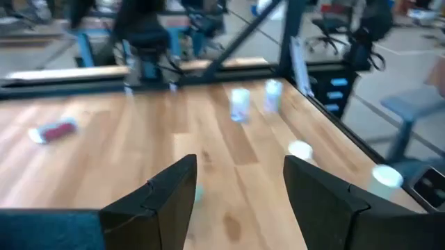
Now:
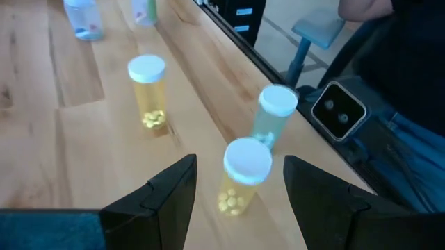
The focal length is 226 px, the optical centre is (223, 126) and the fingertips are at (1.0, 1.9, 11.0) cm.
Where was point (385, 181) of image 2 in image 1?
out of view
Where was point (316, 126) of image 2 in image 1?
[417, 198]
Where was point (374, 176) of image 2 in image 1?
out of view
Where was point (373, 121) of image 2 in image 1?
out of view
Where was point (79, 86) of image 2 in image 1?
[241, 152]
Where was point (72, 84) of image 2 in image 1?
[237, 150]
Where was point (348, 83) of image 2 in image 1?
[438, 166]
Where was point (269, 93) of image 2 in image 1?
[379, 171]
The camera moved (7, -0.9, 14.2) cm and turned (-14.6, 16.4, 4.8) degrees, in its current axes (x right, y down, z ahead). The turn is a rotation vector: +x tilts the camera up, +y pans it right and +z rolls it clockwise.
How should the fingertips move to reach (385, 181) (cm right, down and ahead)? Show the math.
In image 1: out of view, so can't triangulate
Estimated depth ≈ 19.4 cm
Right of the camera ≈ 14.1 cm
Down from the camera ≈ 4.8 cm
From the fingertips = (right, down, depth) − fingertips = (14.1, 4.8, 19.4) − (1.0, 1.9, 11.0) = (13.1, 2.9, 8.4) cm
Between the fingers? no
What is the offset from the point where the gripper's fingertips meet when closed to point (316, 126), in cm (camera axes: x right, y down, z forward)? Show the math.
In image 1: (417, 198)
Lens distortion: small
Without the rotation = (417, 198) rotated by (14.6, -16.4, -4.8) degrees = (322, 120)
Parallax in x = 322 − 316 = 6 px, too small to triangulate
Estimated depth ≈ 22.9 cm
Right of the camera = (x − centre x) × depth / focal length = (316 − 223) × 22.9 / 226 = 9.4 cm
Down from the camera = (y − centre y) × depth / focal length = (126 − 126) × 22.9 / 226 = 0.0 cm
From the fingertips = (right, down, depth) − fingertips = (9.4, 0.0, 22.9) − (1.0, 1.9, 11.0) = (8.4, -1.9, 11.9) cm
Between the fingers? no
